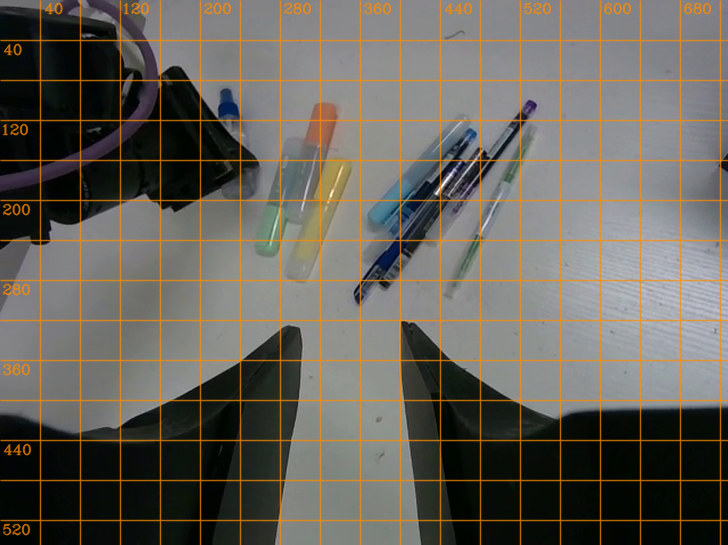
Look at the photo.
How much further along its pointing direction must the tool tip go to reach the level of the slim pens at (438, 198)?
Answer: 0.209 m
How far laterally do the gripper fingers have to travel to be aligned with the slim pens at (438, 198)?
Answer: Right 0.067 m
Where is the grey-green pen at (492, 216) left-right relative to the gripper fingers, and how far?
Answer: Right 0.105 m
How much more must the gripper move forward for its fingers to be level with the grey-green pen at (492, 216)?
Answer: 0.182 m
